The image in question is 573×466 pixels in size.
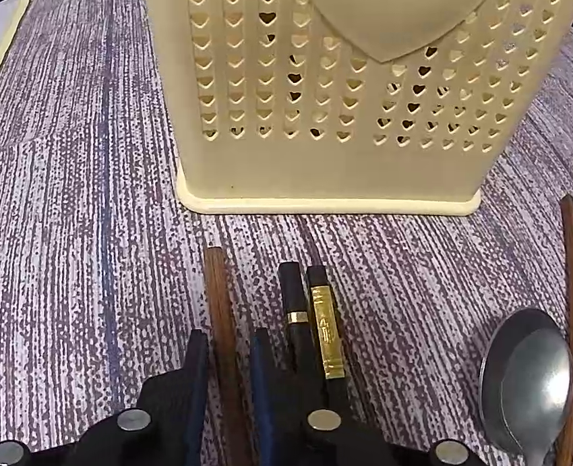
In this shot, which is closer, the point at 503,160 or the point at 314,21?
the point at 314,21

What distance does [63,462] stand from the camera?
5.9 cm

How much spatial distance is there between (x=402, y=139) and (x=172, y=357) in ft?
0.35

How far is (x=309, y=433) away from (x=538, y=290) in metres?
0.13

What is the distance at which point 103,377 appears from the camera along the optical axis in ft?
0.38

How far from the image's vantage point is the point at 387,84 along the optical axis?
11.6 centimetres

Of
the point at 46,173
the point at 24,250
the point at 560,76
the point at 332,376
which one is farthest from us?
the point at 560,76

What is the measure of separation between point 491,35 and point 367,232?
86mm

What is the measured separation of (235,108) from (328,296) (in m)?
0.07

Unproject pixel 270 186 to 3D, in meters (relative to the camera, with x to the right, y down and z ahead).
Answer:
(-0.006, -0.017, 0.153)

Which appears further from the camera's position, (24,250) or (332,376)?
(24,250)

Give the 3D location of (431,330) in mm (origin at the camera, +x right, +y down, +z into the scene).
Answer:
(51, 34, 136)

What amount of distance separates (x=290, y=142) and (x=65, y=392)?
0.11 metres

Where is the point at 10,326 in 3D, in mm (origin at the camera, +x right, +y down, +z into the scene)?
(-97, 34, 121)

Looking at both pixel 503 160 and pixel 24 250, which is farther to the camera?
pixel 503 160

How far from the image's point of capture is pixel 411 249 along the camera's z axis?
0.15 metres

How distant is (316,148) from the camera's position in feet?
0.45

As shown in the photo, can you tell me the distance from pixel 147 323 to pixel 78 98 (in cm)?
14.3

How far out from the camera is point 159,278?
140 mm

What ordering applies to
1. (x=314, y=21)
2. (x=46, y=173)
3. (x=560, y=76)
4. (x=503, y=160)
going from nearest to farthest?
(x=314, y=21)
(x=46, y=173)
(x=503, y=160)
(x=560, y=76)

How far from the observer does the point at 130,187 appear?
6.43 inches

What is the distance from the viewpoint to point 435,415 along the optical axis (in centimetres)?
11.7

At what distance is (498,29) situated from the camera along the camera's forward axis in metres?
0.10
